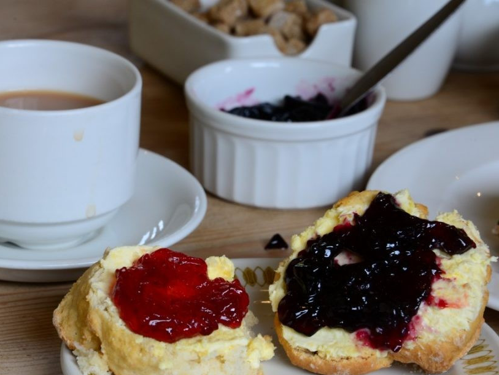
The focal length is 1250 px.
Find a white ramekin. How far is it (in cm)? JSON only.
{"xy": [271, 142], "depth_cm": 53.4}
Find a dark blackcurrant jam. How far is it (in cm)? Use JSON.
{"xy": [369, 278], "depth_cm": 42.4}
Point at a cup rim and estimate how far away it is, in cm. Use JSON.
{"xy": [32, 43], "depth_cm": 51.5}
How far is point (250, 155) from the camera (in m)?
0.541
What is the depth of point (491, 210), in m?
0.535
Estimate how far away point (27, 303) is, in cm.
47.0
